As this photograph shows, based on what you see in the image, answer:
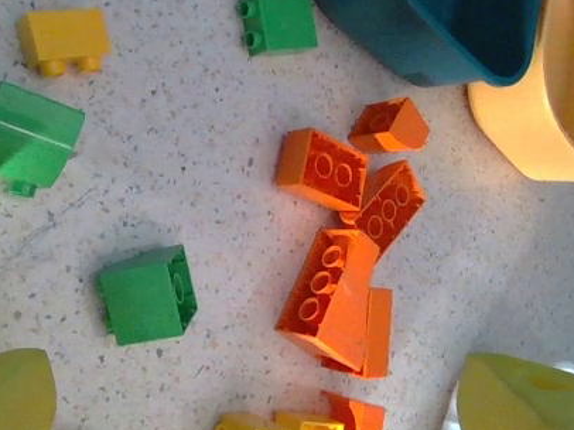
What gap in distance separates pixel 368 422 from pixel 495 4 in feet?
0.94

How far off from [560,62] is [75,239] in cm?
47.9

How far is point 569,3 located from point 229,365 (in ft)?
1.58

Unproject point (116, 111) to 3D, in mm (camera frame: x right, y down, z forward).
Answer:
(-76, -46, 238)

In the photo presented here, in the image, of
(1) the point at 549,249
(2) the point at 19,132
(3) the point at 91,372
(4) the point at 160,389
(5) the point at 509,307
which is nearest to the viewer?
(2) the point at 19,132

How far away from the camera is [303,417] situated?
290 mm

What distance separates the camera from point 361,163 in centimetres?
31.5

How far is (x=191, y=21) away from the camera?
264mm

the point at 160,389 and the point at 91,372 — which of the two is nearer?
the point at 91,372

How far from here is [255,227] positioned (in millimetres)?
290

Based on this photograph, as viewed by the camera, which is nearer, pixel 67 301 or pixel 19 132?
pixel 19 132

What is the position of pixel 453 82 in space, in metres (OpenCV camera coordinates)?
(0.103, -0.083, 0.346)

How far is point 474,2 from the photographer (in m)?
0.40

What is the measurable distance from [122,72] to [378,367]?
0.658 feet

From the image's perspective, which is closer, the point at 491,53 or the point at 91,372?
the point at 91,372

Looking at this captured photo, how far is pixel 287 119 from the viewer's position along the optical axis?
1.005 feet

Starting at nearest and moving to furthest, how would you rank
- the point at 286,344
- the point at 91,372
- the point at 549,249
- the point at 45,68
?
1. the point at 45,68
2. the point at 91,372
3. the point at 286,344
4. the point at 549,249

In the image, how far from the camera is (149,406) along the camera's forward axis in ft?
0.81

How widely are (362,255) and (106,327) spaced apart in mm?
136

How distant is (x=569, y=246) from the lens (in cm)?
54.6

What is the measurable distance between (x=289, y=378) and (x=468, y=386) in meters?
0.22

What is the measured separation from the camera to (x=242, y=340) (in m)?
0.28

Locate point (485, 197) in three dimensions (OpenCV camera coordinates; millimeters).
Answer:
(156, -15, 446)
